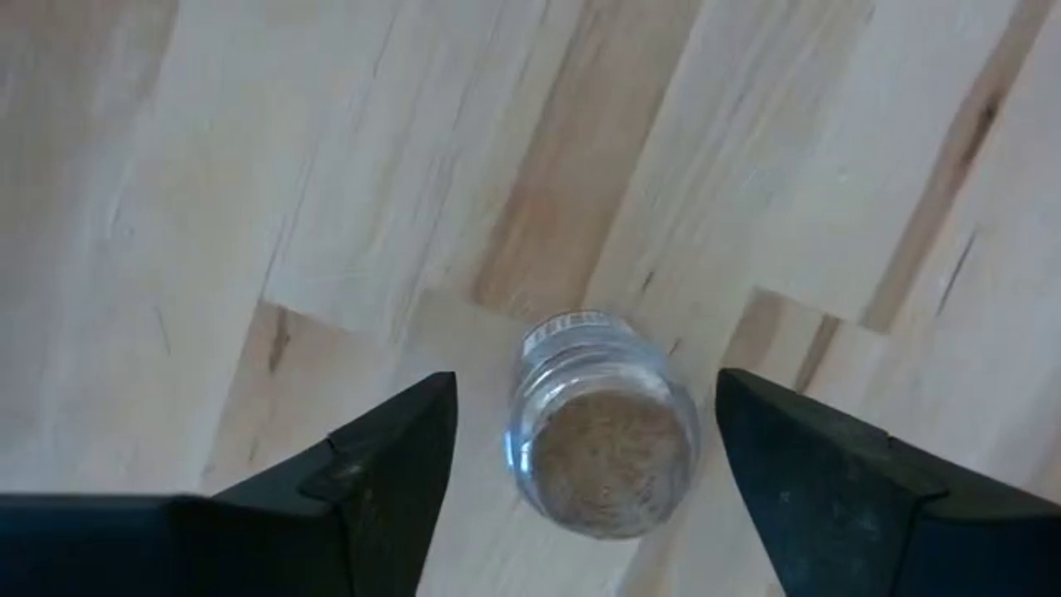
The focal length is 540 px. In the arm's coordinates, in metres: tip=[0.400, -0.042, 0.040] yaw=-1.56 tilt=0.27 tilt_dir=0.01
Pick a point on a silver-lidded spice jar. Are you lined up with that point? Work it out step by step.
Silver-lidded spice jar: pixel (602, 436)
Where the gripper would land: (584, 396)
Error right in the image ≈ 0.003 m
Error up in the image ≈ -0.004 m
Image right, in the arm's axes = (cos(yaw), sin(yaw)) = (cos(-1.56), sin(-1.56)) = (0.011, -1.000)
Image up, in the arm's axes = (-sin(yaw), cos(yaw)) = (1.000, 0.011)
Move = error right × image right + error up × image up = 0.003 × (0.011, -1.000) + (-0.004) × (1.000, 0.011) = (-0.004, -0.003) m
Goal = tip + move = (0.400, -0.042) + (-0.004, -0.003) = (0.396, -0.045) m
Distance to move = √((-0.004)² + (-0.003)²) = 0.005 m
Lined up (within 0.02 m)? 0.005 < 0.02, so yes
